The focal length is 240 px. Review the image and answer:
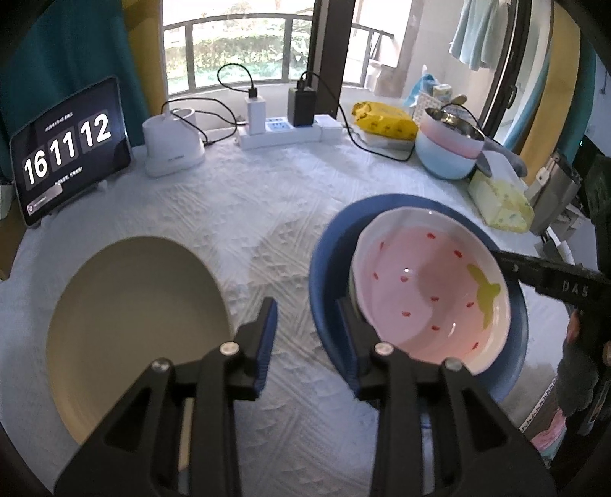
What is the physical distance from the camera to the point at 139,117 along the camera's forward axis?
288mm

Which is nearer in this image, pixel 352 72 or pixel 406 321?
pixel 406 321

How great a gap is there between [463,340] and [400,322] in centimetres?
5.1

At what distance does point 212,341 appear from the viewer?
149 mm

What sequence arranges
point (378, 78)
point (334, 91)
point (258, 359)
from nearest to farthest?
point (258, 359) → point (334, 91) → point (378, 78)

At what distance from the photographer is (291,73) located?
1.568 m

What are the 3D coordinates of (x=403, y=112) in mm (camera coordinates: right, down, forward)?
(204, -274, 390)

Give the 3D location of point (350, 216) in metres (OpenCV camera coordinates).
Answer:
(0.031, -0.020, 0.154)

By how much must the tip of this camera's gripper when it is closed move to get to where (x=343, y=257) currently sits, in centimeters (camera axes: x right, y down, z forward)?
(2.5, -2.8, 1.3)

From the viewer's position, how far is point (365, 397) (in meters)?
0.067

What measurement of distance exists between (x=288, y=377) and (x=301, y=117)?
377 millimetres

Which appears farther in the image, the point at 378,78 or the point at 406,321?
the point at 378,78

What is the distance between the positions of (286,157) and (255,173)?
6.4 centimetres

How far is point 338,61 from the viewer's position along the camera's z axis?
0.408 metres

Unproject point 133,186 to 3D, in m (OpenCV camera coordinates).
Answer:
(-0.255, -0.090, 0.275)

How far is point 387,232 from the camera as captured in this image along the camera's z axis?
153 mm

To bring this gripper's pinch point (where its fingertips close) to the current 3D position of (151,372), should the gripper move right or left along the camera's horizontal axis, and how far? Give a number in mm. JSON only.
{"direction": "left", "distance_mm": 53}

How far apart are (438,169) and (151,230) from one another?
428 millimetres

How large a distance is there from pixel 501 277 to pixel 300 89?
37.4 cm

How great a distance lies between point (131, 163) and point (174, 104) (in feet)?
5.017

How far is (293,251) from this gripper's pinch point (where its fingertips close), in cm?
10.7

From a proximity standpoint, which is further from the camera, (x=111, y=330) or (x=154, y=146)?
(x=154, y=146)

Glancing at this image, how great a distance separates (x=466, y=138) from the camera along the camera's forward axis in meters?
0.260

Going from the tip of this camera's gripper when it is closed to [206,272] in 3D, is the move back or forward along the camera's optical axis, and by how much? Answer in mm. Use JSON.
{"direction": "forward", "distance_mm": 24}

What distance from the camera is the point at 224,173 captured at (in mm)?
308

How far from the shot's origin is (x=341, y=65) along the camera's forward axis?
416 millimetres

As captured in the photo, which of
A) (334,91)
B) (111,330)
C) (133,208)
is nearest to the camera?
(111,330)
